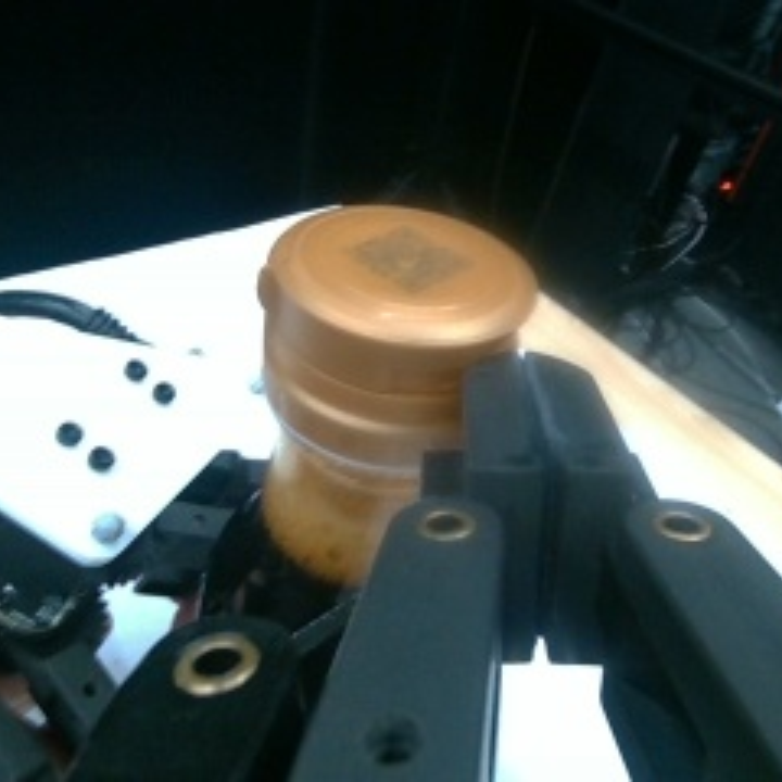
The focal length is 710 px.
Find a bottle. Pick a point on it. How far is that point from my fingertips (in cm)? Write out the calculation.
Where the fingertips would meet: pixel (520, 431), depth ≈ 11.2 cm
Bottle: pixel (412, 333), depth ≈ 9.1 cm
Ahead = object depth − fingertip depth = 9.1 − 11.2 = -2.1 cm
Right of the fingertips ≈ -1.6 cm
Down from the fingertips ≈ -1.4 cm
Straight-line distance = √(ahead² + right² + down²) = √((-2.1)² + (-1.6)² + (-1.4)²) = 3.0 cm
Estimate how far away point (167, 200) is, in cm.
110.5
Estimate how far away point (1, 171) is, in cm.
91.3
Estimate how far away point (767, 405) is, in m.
1.72
